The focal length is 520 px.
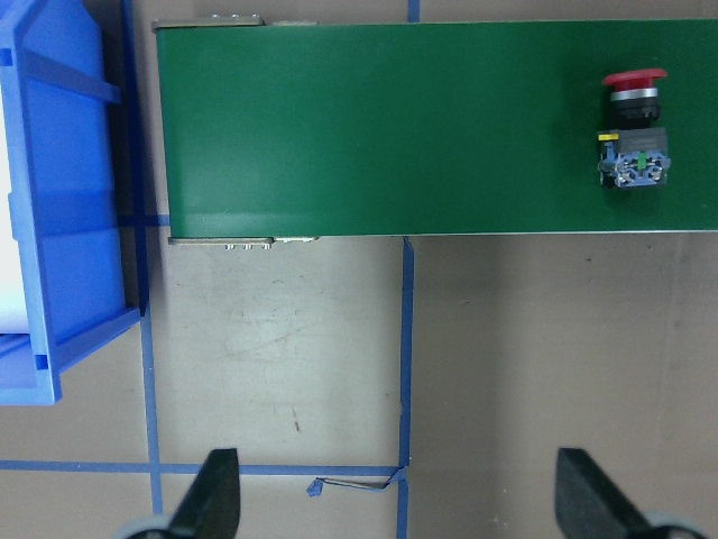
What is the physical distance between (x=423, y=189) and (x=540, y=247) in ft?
0.462

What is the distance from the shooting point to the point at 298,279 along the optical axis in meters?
0.470

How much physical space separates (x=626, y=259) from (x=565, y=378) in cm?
12.1

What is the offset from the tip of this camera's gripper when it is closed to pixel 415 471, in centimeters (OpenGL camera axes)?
(3.9, -13.4, -33.9)

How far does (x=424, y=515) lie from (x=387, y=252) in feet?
0.858

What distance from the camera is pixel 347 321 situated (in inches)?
18.73

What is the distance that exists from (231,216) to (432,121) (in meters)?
0.164

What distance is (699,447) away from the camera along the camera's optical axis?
49.2 cm

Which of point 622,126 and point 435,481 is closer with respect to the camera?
point 622,126

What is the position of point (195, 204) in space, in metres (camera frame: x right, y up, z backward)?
(-0.124, 0.050, -0.390)

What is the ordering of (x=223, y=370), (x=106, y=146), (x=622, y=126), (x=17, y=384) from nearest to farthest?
(x=17, y=384) < (x=622, y=126) < (x=106, y=146) < (x=223, y=370)

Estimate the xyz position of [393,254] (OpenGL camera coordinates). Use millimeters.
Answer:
(28, 15, -465)

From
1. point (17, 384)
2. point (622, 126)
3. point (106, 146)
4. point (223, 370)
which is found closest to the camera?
point (17, 384)

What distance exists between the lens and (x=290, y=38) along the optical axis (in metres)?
0.370

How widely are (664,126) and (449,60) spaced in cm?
16.5

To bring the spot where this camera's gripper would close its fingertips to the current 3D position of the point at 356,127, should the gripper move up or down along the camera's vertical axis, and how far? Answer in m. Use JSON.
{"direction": "up", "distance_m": 0.163}

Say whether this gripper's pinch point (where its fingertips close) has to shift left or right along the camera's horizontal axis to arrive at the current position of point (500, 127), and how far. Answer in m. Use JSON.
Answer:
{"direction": "right", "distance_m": 0.089}

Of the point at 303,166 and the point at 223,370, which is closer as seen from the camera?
the point at 303,166

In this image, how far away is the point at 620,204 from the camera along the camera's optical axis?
0.387 meters

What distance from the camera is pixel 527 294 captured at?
1.539ft

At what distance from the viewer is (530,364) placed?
0.480 m

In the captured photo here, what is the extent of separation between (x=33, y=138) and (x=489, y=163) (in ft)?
1.018

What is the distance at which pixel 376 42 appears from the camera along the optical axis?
37.1 cm

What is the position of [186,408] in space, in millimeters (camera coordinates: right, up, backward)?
(-166, -129, -492)

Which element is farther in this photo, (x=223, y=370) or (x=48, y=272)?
(x=223, y=370)

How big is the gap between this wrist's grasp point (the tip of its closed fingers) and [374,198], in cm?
25.4

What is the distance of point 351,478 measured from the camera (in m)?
0.501
